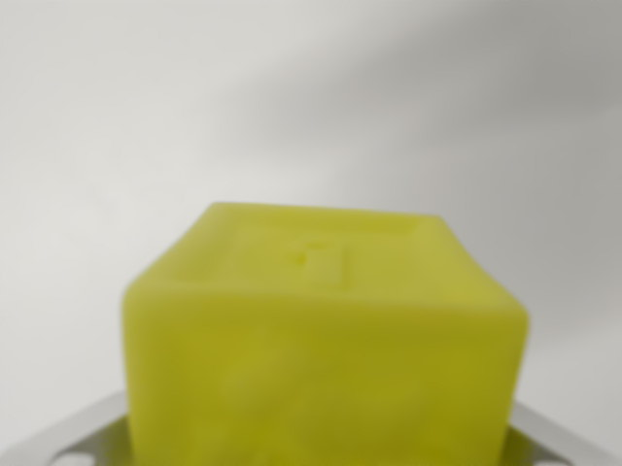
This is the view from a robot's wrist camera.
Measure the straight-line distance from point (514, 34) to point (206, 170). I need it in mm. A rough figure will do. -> 195
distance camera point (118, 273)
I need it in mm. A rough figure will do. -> 324
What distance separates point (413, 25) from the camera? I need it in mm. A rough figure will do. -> 278
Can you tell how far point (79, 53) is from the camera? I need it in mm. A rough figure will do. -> 284
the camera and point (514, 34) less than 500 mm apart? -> Yes.
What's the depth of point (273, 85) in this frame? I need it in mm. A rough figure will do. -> 288
